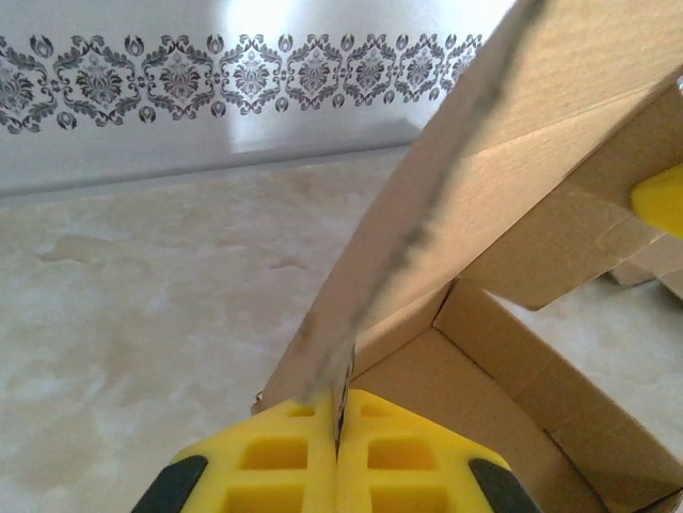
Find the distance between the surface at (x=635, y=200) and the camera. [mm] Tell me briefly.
The surface at (x=635, y=200) sits 171 mm from the camera.
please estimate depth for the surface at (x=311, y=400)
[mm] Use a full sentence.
The surface at (x=311, y=400) lies at roughly 83 mm from the camera.
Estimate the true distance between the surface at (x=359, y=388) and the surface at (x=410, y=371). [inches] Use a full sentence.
A straight line from the surface at (x=359, y=388) to the surface at (x=410, y=371) would be 1.4 in long.
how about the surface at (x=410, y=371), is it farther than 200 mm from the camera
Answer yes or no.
Yes.
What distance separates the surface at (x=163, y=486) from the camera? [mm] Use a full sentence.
The surface at (x=163, y=486) has a depth from the camera of 57 mm.
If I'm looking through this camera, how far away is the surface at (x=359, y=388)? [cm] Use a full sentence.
From where the picture was taken, the surface at (x=359, y=388) is about 26.2 cm away.
